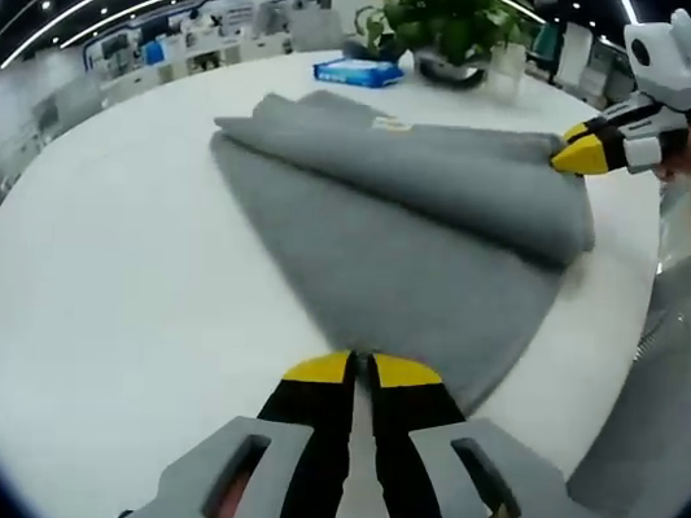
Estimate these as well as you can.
**Give me the range from the camera to point (543, 242). (in millimetres)**
151 millimeters.

**Estimate the distance that separates point (284, 257) and point (141, 281). (in millimetres)**
110 millimeters.

**depth of point (536, 258)
(in millimetres)**
158 millimeters.

**Point (543, 242) to point (409, 35), how far? (in millimetres)**
503 millimeters.

**Could you estimate how far point (141, 281) is from the camera? (in millimetres)**
157 millimeters.

**How far back from the lens is point (562, 314)? (in millimetres)**
140 millimeters.

